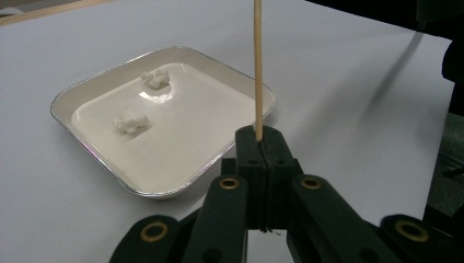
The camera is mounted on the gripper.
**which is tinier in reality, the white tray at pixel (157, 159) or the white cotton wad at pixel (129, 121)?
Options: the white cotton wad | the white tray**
the white cotton wad

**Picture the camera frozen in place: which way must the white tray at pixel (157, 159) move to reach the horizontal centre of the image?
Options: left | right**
right

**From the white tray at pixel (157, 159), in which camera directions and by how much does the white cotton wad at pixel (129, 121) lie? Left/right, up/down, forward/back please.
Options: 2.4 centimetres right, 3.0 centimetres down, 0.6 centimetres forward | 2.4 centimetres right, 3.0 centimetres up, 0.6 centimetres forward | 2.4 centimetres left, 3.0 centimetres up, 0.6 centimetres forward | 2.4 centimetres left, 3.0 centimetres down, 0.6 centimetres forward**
2.4 centimetres left, 3.0 centimetres up, 0.6 centimetres forward

